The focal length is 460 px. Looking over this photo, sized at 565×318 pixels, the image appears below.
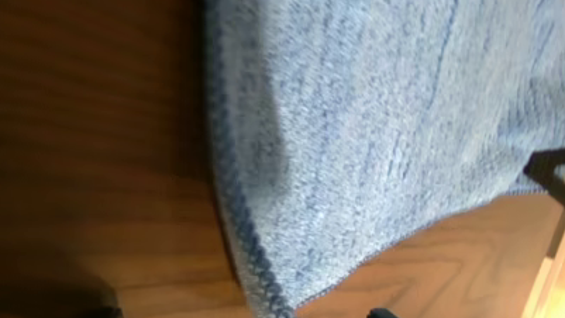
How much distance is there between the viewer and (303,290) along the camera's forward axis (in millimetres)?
150

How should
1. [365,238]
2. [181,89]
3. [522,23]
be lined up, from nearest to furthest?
[181,89]
[365,238]
[522,23]

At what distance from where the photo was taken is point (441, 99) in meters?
0.195

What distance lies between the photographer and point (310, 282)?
0.152m

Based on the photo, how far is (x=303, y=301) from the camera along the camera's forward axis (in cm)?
15.4

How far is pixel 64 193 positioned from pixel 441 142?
0.562 feet

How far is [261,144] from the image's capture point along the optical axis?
11.2cm

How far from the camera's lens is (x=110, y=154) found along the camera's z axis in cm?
8.1

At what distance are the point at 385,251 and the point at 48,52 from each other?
171 millimetres

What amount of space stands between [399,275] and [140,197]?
0.586 feet

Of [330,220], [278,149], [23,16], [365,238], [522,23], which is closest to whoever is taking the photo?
[23,16]

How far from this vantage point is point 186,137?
0.310 ft

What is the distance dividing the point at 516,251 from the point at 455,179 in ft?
1.282

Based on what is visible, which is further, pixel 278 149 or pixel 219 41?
pixel 278 149

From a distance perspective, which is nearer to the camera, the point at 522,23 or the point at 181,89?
the point at 181,89

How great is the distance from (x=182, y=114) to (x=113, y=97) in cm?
1.7

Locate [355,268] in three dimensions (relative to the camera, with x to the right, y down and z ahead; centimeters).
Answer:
(2.9, 4.3, 18.4)

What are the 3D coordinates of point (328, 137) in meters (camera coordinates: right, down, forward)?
(0.013, -0.006, 0.136)

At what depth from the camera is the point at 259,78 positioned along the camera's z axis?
10.5 centimetres

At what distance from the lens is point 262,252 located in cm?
10.7

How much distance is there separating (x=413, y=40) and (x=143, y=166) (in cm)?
11.1

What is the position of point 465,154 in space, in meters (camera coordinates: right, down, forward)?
(0.091, -0.002, 0.238)

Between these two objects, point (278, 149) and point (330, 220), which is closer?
point (278, 149)
